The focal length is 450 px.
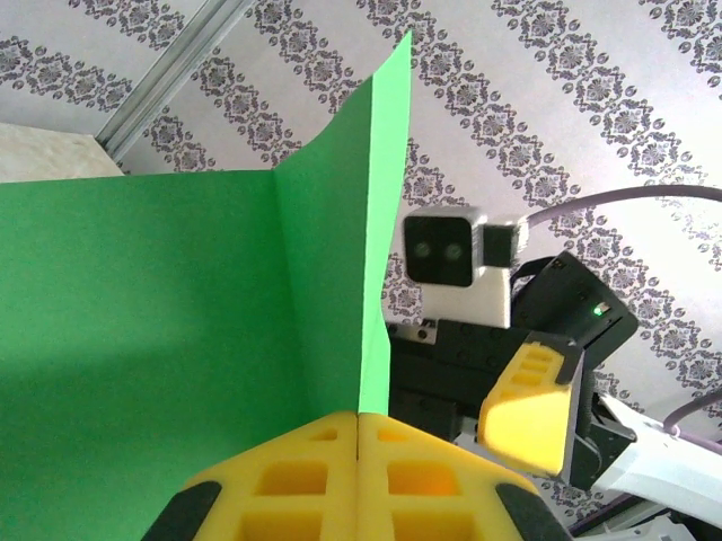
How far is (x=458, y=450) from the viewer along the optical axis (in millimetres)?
74

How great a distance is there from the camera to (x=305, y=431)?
8.1cm

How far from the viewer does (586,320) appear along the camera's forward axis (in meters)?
0.28

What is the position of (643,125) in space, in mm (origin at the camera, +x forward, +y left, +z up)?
(616, -407, 209)

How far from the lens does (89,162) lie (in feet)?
2.14

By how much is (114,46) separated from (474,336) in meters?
0.67

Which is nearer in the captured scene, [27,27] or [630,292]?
[27,27]

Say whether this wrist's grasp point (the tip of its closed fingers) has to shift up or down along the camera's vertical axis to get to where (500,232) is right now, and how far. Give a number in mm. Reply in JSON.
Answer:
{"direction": "up", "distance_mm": 56}

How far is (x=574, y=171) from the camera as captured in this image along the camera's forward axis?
0.64 metres

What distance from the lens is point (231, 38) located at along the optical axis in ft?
2.33

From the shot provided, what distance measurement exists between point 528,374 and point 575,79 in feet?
1.96

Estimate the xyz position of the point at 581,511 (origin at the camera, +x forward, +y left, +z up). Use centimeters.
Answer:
(66.9, -34.8, -36.1)

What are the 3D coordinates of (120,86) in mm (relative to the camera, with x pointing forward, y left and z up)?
(696, 370, 298)

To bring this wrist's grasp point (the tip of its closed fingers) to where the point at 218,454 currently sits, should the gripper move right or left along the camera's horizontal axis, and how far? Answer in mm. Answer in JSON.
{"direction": "left", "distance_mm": 41}

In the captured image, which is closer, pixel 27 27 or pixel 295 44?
pixel 27 27

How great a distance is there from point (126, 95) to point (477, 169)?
580 millimetres

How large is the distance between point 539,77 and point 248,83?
447 millimetres

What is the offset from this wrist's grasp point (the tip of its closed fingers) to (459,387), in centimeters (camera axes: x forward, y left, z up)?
(14.5, -5.6, -2.7)

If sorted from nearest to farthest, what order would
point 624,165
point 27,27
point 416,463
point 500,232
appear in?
point 416,463, point 500,232, point 27,27, point 624,165

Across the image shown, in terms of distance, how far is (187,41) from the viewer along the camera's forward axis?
703mm

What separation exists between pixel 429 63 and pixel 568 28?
0.20 metres

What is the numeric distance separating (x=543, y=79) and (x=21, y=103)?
0.72 metres

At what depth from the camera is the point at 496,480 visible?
0.211 feet

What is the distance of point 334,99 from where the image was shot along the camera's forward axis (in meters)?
0.69

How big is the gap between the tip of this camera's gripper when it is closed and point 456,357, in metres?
0.16

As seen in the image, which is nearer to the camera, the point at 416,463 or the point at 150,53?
the point at 416,463

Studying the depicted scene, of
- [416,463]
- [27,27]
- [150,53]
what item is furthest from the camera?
[150,53]
